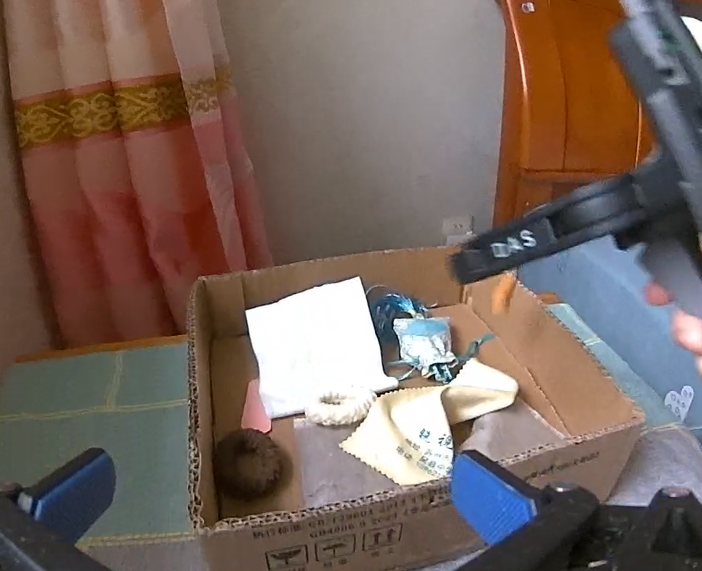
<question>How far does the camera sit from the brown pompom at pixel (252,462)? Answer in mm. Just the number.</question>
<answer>291</answer>
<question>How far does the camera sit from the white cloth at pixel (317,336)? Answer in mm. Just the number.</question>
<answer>387</answer>
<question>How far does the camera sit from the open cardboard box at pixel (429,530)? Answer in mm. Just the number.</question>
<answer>241</answer>
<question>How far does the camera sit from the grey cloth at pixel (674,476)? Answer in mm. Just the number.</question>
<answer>304</answer>
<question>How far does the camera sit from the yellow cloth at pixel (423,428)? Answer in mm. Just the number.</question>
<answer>302</answer>
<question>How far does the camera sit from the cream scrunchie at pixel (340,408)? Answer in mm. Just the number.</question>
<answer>318</answer>
